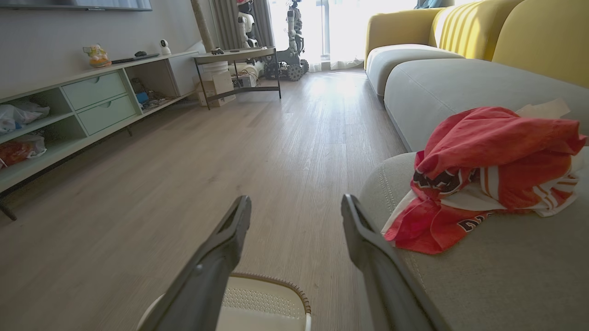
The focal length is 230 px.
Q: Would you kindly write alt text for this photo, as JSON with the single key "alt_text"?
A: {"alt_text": "A gripper's view of a living room with a wood-look floor, a grey and yellow sofa with crumpled red fabric on it, and a low cabinet along the left wall."}
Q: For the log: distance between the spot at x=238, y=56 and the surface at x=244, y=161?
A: ~1.34m
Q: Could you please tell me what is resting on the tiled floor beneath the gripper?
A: The floor actually looks like wood planks rather than tiles, and a light-coloured woven-looking item with a rounded edge is below the gripper.
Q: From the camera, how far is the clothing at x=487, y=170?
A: ~0.26m
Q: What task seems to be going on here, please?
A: Possibly tidying up a living room
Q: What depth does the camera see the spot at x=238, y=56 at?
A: ~2.17m
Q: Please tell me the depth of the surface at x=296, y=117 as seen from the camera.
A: ~1.88m
